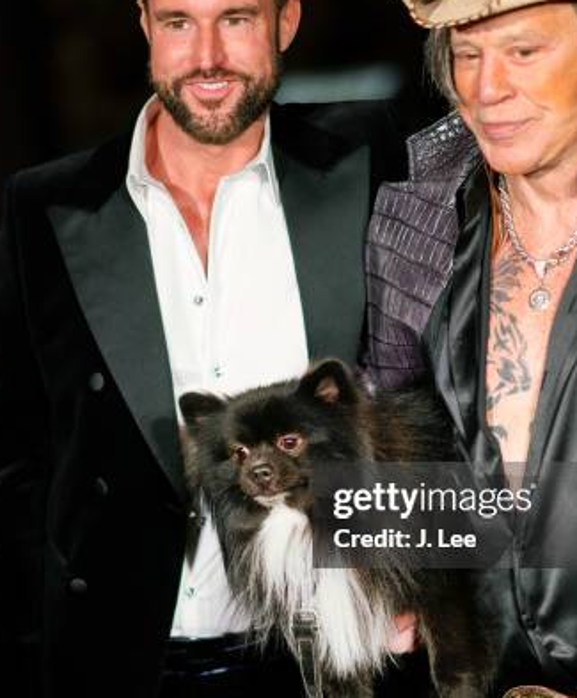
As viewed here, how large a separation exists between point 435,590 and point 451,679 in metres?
0.17

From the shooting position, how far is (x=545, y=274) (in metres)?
2.49

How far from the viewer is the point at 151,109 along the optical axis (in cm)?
284

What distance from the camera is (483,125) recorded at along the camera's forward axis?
94.1 inches

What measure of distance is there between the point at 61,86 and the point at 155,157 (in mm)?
759

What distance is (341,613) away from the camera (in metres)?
2.62

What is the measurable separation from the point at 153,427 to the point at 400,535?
52 centimetres

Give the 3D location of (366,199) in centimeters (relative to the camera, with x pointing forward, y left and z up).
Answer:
(272, -15, 29)

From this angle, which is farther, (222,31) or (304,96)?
(304,96)

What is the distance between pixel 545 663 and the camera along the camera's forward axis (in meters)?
2.48

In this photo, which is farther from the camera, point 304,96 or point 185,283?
point 304,96

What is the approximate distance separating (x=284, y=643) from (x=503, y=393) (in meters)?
0.66

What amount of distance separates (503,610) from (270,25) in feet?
3.91

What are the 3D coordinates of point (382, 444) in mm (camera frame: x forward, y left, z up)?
(2586, -176, -179)

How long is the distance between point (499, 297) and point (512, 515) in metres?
0.40

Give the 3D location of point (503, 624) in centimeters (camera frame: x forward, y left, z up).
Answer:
(252, -39, -50)

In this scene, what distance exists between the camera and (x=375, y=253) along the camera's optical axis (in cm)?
267

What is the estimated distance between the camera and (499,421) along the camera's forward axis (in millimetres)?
2492

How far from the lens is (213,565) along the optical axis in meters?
2.72

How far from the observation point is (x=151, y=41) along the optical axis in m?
2.68

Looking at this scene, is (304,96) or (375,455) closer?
(375,455)
